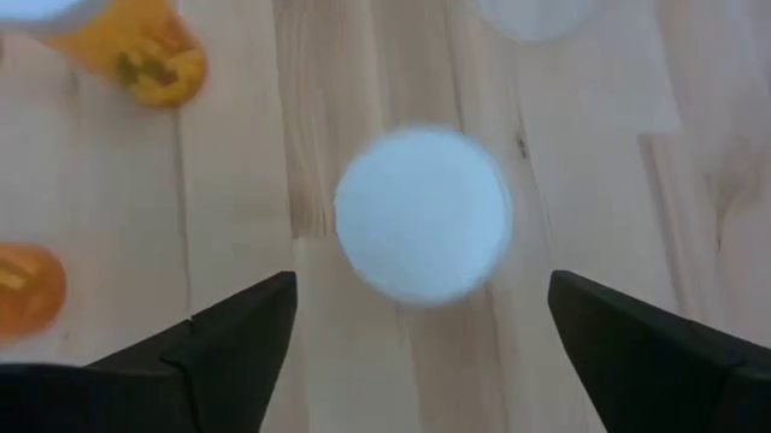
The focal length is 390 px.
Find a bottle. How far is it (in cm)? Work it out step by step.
Location: (33, 280)
Edges: (33, 245), (33, 332)
Size in the image = 332 - 245 = 87 px
True size: about 3.4 cm
Distance from the camera = focal length * true size / size in the image = 390 * 3.4 / 87 = 15.2 cm
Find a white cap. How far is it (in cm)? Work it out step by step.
Location: (422, 200)
Edges: (396, 133), (452, 300)
Size in the image = sqrt((452 - 396)^2 + (300 - 133)^2) = 176 px
True size: about 4.5 cm
Distance from the camera = focal length * true size / size in the image = 390 * 4.5 / 176 = 10.0 cm
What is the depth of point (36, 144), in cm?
16.7
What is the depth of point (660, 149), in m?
0.17
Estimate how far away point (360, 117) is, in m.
0.17
